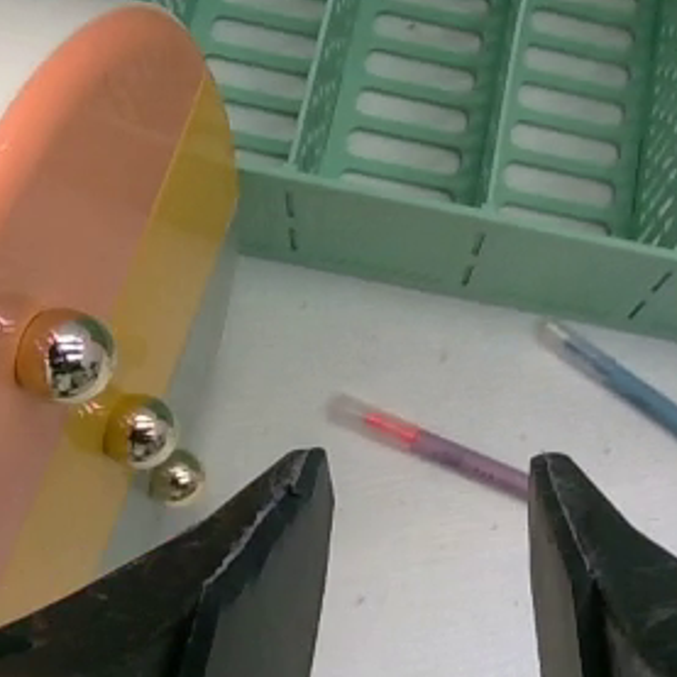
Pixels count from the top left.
**Could you tell me how far apart the light blue marker near column 573, row 348 and the small shiny metal knob near column 69, row 348 really are (centimetres)? Format: JSON**
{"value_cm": 28.1}

**Can I get the width of the small shiny metal knob near column 69, row 348 (centimetres)? Format: JSON**
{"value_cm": 2.1}

